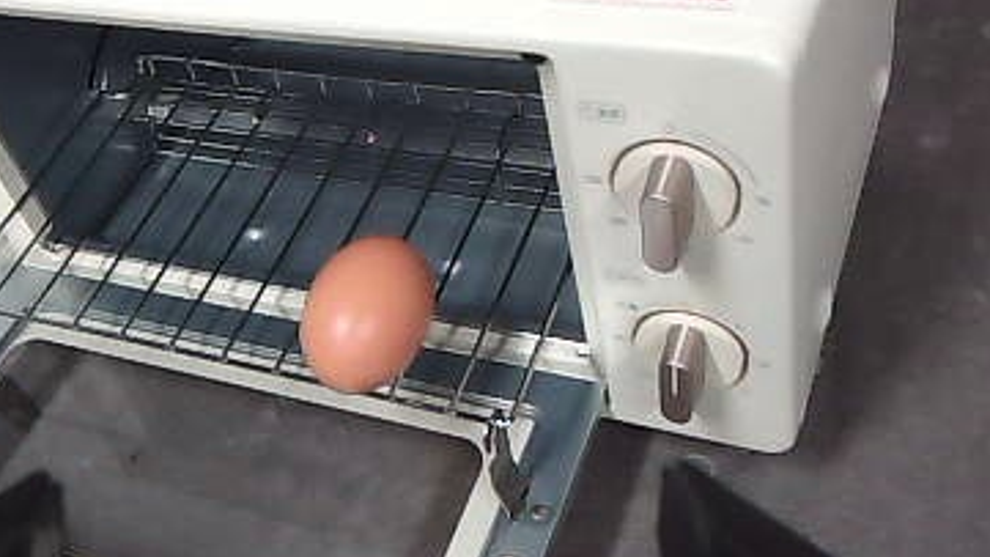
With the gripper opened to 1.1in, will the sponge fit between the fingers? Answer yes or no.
I can't find the sponge in this picture.
